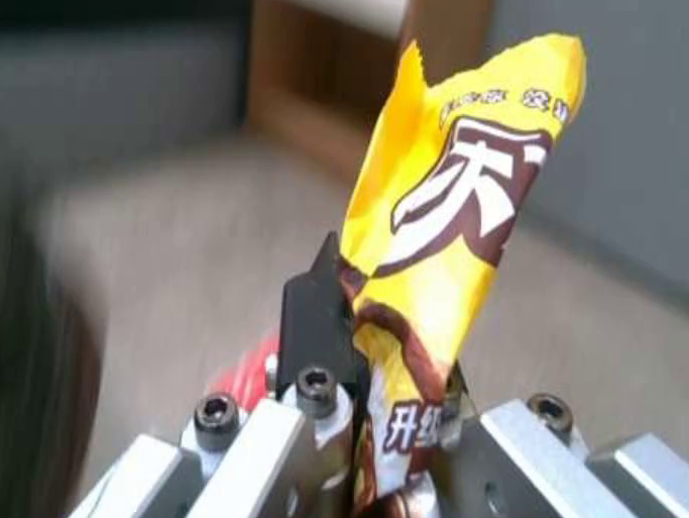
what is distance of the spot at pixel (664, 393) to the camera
537 millimeters.
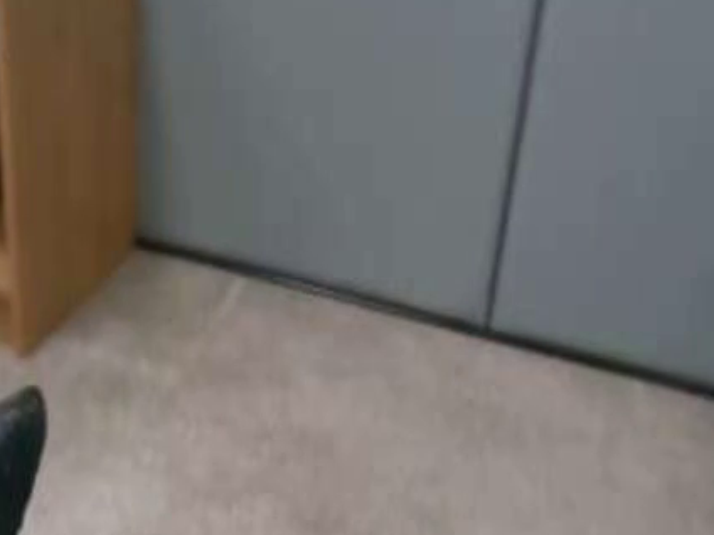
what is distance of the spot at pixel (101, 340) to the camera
1057 millimeters.
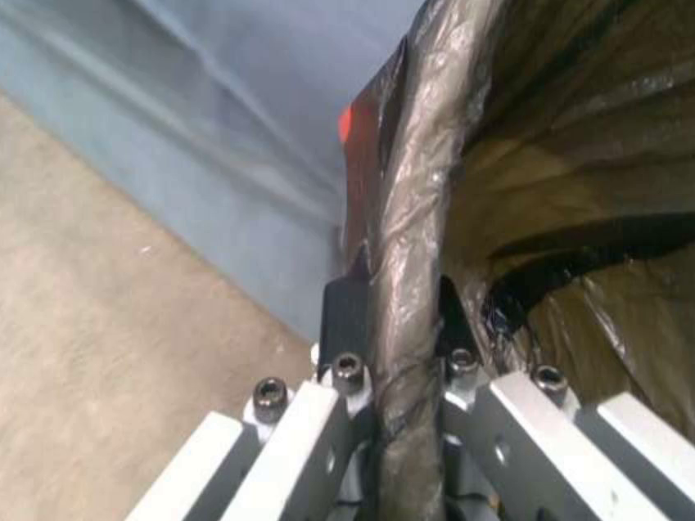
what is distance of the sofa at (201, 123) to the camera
417 millimeters.
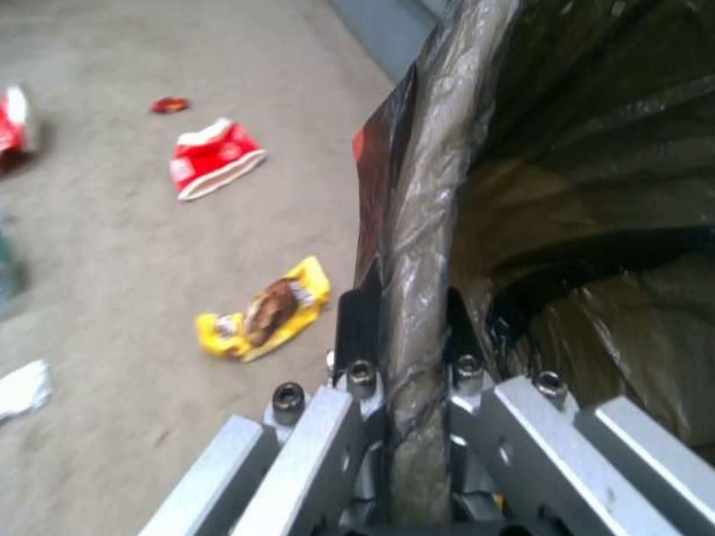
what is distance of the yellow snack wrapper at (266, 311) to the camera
483 millimeters.
